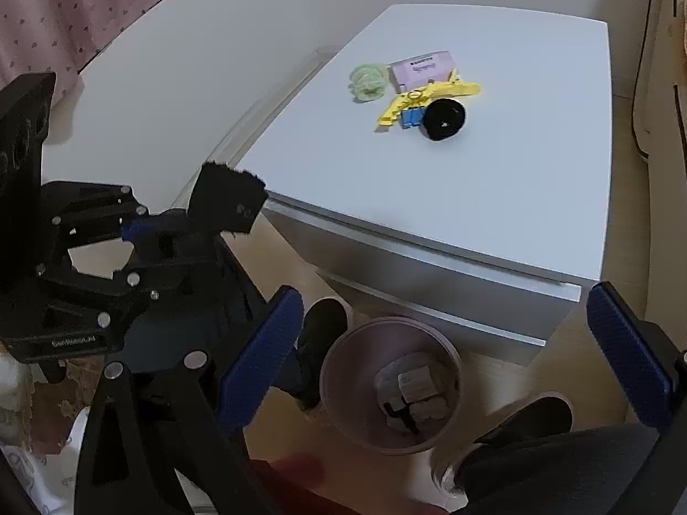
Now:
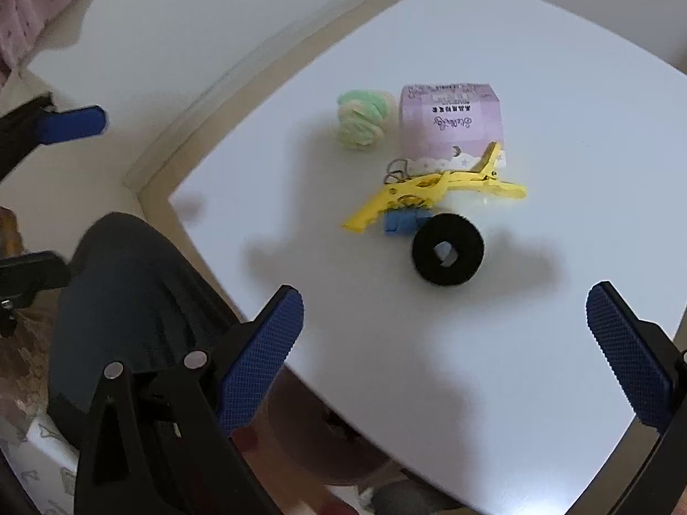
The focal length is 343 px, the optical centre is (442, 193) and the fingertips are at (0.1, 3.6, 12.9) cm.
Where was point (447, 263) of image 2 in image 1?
[445, 125]
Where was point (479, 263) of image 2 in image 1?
[464, 122]
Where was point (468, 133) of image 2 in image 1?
[435, 71]
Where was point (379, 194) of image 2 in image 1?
[395, 99]
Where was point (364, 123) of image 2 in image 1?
[372, 76]
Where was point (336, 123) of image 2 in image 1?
[348, 93]
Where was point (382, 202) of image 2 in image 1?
[399, 102]
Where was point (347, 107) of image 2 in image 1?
[358, 73]
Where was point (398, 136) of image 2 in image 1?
[393, 82]
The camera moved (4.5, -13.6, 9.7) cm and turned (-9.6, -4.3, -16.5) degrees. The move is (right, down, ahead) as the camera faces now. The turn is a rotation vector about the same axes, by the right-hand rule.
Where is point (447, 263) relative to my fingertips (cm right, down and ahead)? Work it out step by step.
In image 1: (445, 125)
Lens distortion: small
With the camera's turn undone = (445, 125) rotated by (9.6, 4.3, 16.5) degrees = (500, 71)
Disparity in y = 71 - 263 = -192 px
Pixels from centre = 71 - 193 = -122 px
Depth = (focal length · move down - pixels from centre · move ahead) / disparity = (343 · (-13.6) - (-122) · 9.7) / (-192) = (-4664.8 - (-1183.4)) / (-192) = -3481.4 / (-192) = 18.1 cm
Right of the camera = (x - centre x) · depth / focal length = (447 - 442) · 18.1 / 343 = 0.3 cm
Down from the camera = (y - centre y) · depth / focal length = (263 - 193) · 18.1 / 343 = 3.7 cm
From the fingertips = (right, down, depth) - fingertips = (0.3, 3.7, 18.1) - (0.1, 3.6, 12.9) = (0.2, 0.1, 5.2) cm
Is that point where the fingertips would close? no
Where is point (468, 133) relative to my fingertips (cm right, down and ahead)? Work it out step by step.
In image 1: (435, 71)
Lens distortion: too large to triangulate
Depth by eye ≈ 21.3 cm
Right of the camera = (x - centre x) · depth / focal length = (468 - 442) · 21.3 / 343 = 1.6 cm
Down from the camera = (y - centre y) · depth / focal length = (133 - 193) · 21.3 / 343 = -3.7 cm
From the fingertips = (right, down, depth) - fingertips = (1.6, -3.7, 21.3) - (0.1, 3.6, 12.9) = (1.5, -7.3, 8.4) cm
Is that point where the fingertips would close? no
